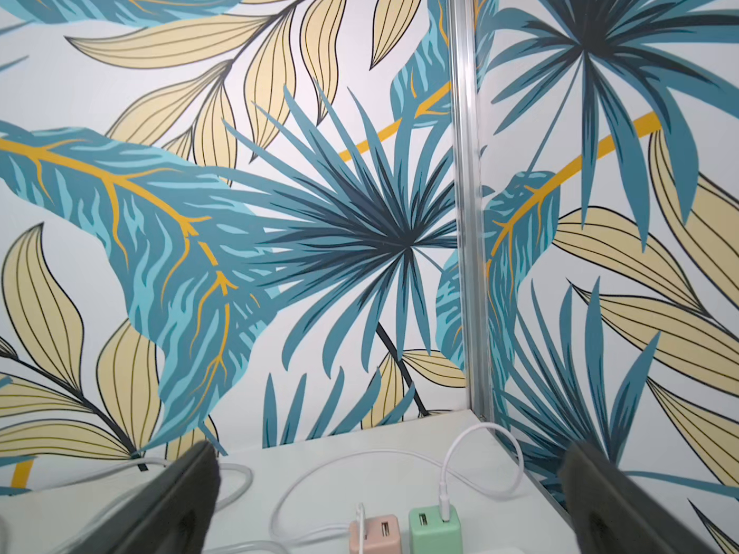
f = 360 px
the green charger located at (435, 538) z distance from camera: 290 mm
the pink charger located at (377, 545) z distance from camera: 284 mm
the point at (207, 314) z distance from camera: 557 mm
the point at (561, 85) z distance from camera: 364 mm
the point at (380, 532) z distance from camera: 292 mm
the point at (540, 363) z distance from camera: 465 mm
